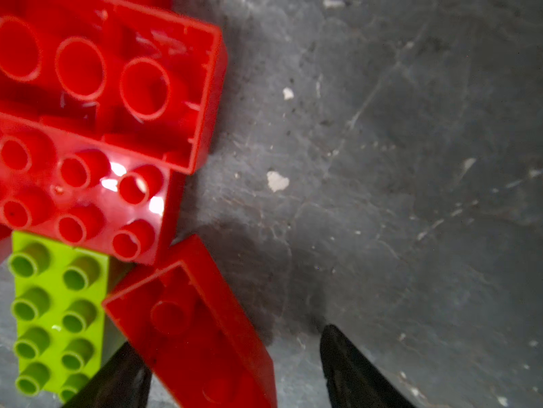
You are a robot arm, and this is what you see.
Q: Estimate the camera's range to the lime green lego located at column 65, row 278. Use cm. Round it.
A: 7 cm
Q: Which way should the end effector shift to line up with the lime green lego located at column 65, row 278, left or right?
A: Left
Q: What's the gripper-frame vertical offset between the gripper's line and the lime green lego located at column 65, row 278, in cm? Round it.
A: 4 cm up
